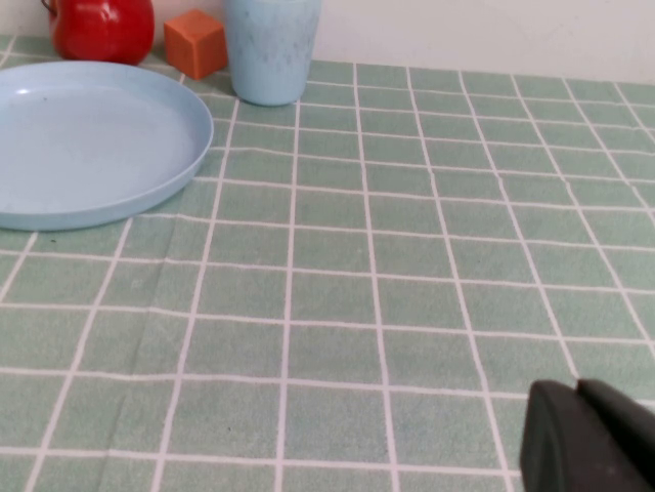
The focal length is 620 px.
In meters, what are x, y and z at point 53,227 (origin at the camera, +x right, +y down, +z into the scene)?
(-0.152, -0.015, 0.357)

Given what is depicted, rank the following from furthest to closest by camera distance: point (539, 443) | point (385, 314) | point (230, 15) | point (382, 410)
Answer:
point (230, 15)
point (385, 314)
point (382, 410)
point (539, 443)

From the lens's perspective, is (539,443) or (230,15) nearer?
(539,443)

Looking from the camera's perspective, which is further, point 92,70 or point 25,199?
point 92,70

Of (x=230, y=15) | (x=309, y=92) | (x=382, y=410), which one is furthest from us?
(x=309, y=92)

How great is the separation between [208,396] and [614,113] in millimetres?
455

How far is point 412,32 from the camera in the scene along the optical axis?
56.7cm

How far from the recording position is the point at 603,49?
58.7cm

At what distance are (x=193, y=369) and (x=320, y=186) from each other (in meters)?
0.175

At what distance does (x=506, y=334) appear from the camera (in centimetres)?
34.4

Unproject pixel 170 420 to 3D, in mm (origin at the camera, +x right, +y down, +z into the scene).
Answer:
(-67, 76, 280)

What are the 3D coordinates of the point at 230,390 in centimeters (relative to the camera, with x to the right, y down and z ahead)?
(-4.2, 6.5, 29.5)

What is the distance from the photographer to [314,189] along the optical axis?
0.424 m

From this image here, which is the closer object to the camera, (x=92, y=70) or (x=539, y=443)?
(x=539, y=443)

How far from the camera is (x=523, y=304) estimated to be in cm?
36.3

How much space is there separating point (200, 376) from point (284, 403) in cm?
4.3

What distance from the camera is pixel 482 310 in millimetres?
356

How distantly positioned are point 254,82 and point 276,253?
0.185 metres

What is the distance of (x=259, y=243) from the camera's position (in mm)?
375

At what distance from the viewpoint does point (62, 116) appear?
45.5 centimetres

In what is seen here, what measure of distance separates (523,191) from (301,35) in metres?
0.202

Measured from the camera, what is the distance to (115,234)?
367 mm

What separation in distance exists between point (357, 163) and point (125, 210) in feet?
0.565
